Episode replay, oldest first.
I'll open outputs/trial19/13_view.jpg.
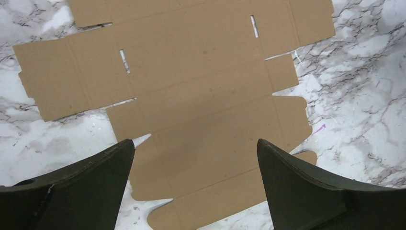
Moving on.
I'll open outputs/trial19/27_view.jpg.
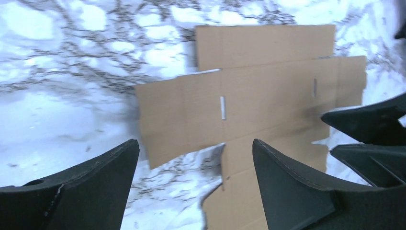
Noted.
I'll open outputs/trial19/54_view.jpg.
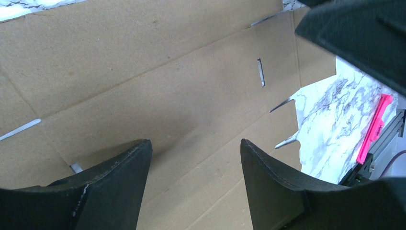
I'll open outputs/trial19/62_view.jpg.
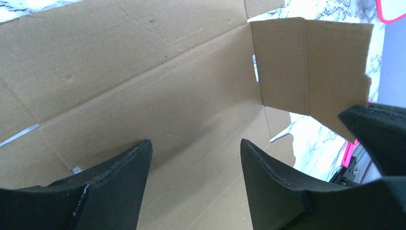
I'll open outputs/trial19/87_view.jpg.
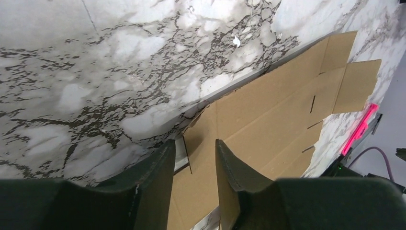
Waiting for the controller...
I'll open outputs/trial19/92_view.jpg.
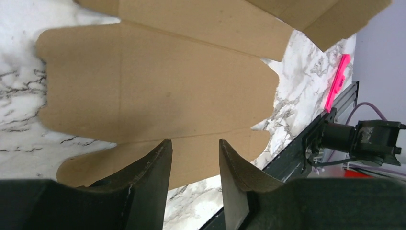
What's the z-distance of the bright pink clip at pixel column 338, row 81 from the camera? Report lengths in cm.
Depth: 51 centimetres.
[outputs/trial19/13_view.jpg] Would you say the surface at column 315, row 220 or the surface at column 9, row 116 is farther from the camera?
The surface at column 9, row 116, by depth.
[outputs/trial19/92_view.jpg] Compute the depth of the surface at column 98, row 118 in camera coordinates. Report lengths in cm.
Depth: 15 centimetres.
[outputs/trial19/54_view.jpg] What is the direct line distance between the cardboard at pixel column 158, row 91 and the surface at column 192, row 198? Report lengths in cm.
10 centimetres or so.
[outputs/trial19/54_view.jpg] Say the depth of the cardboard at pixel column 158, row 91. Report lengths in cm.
Looks like 15 centimetres.
